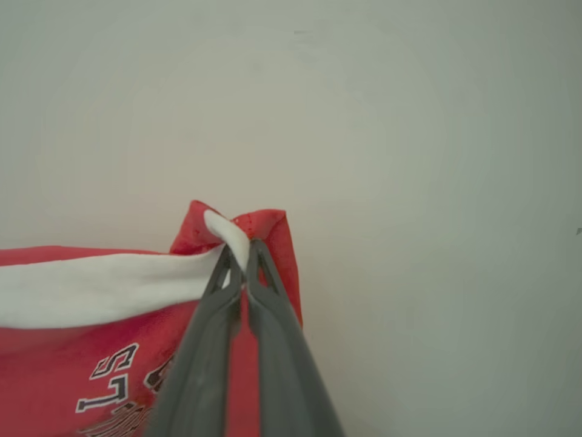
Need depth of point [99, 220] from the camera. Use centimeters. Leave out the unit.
22.3
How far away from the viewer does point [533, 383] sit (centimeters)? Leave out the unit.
27.1
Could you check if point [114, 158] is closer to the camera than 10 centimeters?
no
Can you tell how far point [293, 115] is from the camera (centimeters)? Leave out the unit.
22.0
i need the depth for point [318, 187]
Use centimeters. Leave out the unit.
22.6
